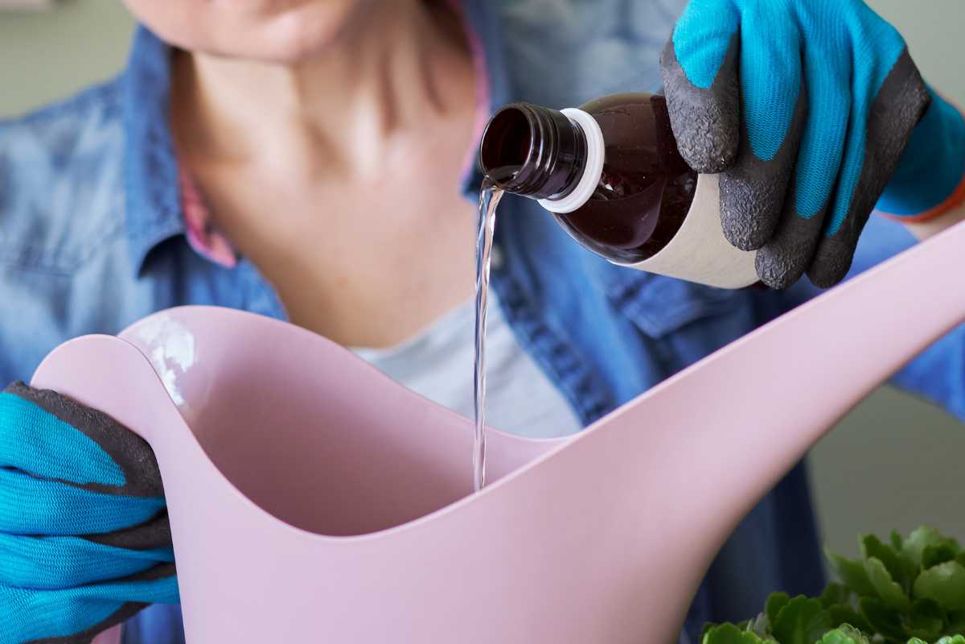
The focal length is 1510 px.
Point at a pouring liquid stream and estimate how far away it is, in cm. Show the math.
Position in the image: (482, 309)
Edges: (476, 489), (487, 179)
Span in pixels = sqrt((487 - 476)**2 + (489 - 179)**2) = 310 px
True span ~ 11.5 cm
Distance = focal length * true span / span in pixels = 1510 * 11.5 / 310 = 56.0 cm
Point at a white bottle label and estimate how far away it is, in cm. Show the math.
Position in the image: (704, 246)
Edges: (698, 175), (710, 285)
Span in pixels = sqrt((710 - 698)**2 + (285 - 175)**2) = 111 px
True span ~ 4.0 cm
Distance = focal length * true span / span in pixels = 1510 * 4.0 / 111 = 54.4 cm
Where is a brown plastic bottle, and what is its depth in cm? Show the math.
Position in the image: (614, 184)
Edges: (497, 113), (756, 275)
Span in pixels = sqrt((756 - 497)**2 + (275 - 113)**2) = 305 px
True span ~ 11.0 cm
Distance = focal length * true span / span in pixels = 1510 * 11.0 / 305 = 54.5 cm
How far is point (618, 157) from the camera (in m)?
0.542
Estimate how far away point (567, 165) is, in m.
0.516
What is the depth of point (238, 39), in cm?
82.4
